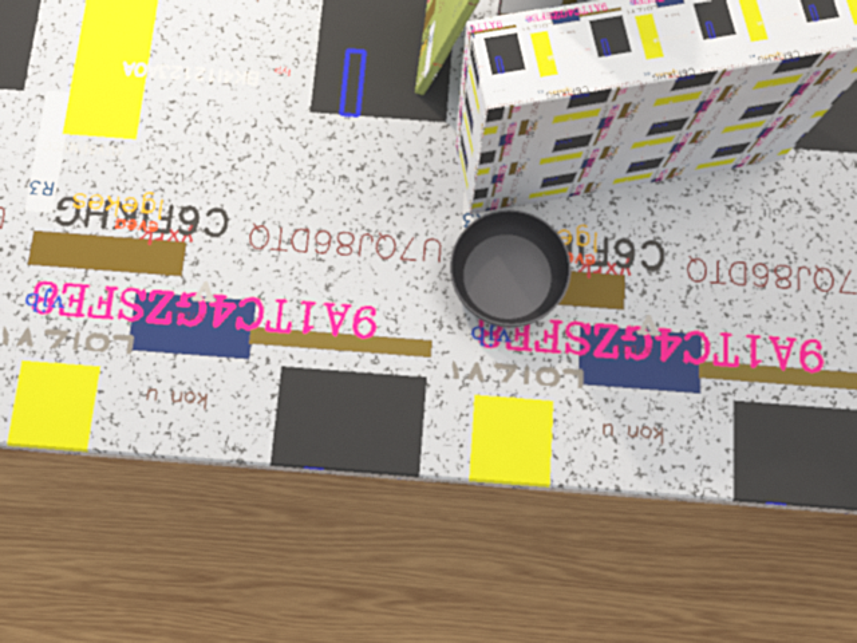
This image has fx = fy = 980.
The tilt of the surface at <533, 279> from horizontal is 0°.
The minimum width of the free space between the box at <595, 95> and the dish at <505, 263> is 0.9 cm.
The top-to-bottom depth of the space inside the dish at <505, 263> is 2.2 cm.
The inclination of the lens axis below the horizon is 76°.
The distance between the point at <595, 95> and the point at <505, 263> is 16.2 cm.
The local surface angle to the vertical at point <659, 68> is 90°.
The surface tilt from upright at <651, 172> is 0°.
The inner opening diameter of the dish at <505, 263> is 7.6 cm.
